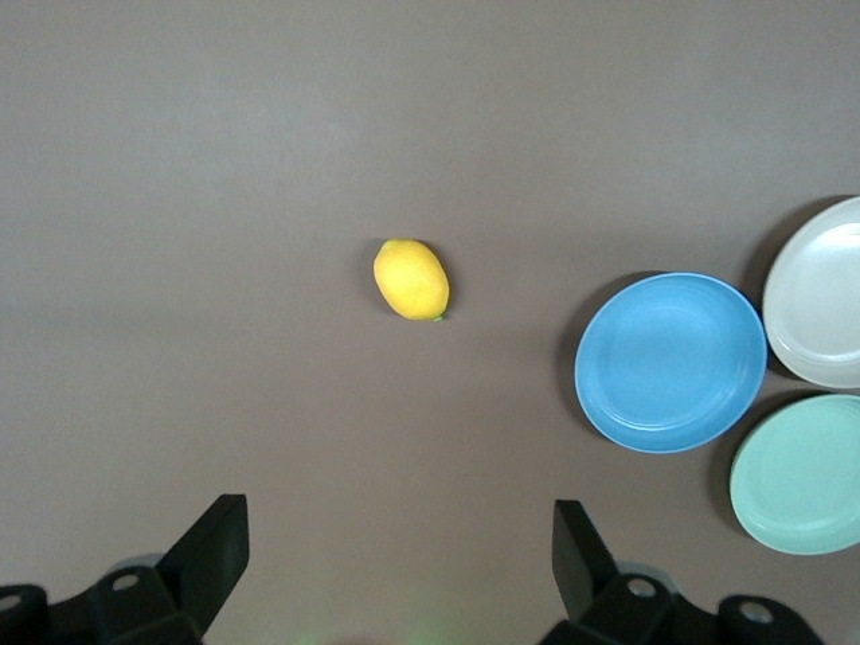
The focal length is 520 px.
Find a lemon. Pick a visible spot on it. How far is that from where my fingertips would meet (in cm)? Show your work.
Where the fingertips would meet: pixel (401, 525), depth: about 16.4 cm
Lemon: pixel (410, 276), depth: about 48.5 cm
Ahead = object depth - fingertip depth = 48.5 - 16.4 = 32.1 cm
Right of the fingertips: about -1.2 cm
Down from the fingertips: about -11.1 cm
Distance = sqrt(ahead^2 + right^2 + down^2) = sqrt(32.1^2 + (-1.2)^2 + (-11.1)^2) = 34.0 cm
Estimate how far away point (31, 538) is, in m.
0.63
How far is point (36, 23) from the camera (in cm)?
48.5
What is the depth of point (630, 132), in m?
0.50
